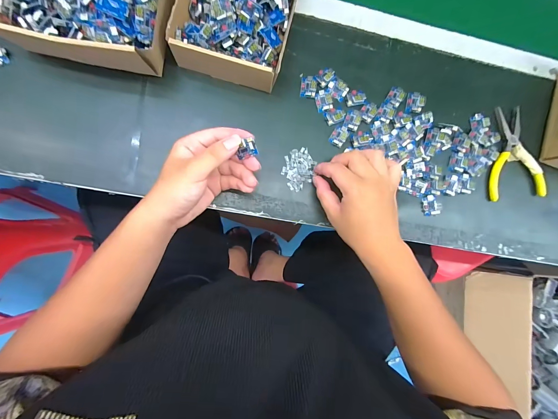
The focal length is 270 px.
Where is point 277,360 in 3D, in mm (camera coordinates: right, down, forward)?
(-2, 159, 288)

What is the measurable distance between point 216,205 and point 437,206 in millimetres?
329

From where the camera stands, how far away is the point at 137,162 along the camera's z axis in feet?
1.22

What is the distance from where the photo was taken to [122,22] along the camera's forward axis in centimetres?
31.2

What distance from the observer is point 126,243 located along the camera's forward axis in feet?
1.02

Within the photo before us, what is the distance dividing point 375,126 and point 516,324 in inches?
32.92

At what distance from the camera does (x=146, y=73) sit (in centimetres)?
36.4

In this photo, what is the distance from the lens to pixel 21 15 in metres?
0.30

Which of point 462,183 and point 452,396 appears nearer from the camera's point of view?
point 452,396

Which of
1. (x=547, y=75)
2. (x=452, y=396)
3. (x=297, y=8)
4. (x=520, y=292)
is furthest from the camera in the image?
(x=520, y=292)

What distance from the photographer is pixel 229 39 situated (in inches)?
14.11

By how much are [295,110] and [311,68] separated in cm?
6.5

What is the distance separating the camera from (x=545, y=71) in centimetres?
46.4

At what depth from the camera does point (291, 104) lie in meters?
0.41

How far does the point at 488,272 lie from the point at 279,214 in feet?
2.70

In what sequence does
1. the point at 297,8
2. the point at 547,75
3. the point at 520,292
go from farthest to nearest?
1. the point at 520,292
2. the point at 547,75
3. the point at 297,8

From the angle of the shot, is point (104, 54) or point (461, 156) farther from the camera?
point (461, 156)

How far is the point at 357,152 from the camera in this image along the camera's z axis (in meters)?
0.35

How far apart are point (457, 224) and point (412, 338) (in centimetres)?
19.3

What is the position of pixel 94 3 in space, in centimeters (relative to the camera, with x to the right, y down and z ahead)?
(-20.4, -22.8, 30.1)

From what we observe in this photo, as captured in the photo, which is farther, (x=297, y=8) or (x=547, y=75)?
(x=547, y=75)

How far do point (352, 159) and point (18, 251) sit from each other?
91.2cm

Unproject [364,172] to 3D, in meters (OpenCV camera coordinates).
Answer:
(0.104, -0.045, 0.330)
